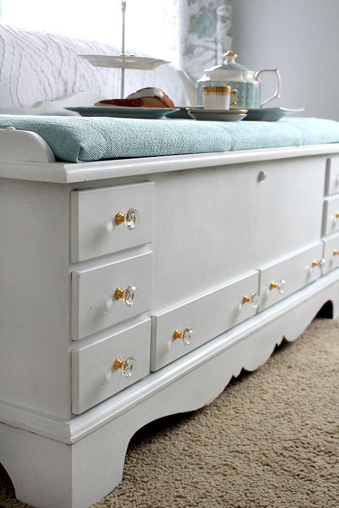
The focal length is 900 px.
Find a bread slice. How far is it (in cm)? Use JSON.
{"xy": [141, 99], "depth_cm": 189.0}
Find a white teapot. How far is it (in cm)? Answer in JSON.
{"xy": [231, 80], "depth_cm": 218.8}
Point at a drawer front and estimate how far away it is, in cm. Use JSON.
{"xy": [200, 320], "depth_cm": 177.4}
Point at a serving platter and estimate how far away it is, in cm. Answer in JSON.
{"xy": [123, 112], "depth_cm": 176.0}
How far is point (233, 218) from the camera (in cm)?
183.8
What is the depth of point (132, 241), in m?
1.544
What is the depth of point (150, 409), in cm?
165.6
